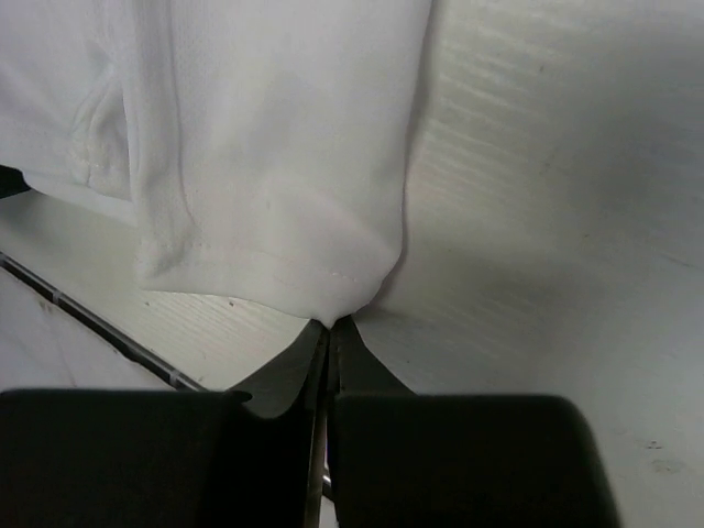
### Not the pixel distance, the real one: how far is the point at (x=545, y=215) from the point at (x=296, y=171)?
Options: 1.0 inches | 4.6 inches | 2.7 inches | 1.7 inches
2.7 inches

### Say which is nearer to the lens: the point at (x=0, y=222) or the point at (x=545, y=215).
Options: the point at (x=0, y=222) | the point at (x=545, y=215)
the point at (x=545, y=215)

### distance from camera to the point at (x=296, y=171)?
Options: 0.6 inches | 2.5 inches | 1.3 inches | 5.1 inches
5.1 inches

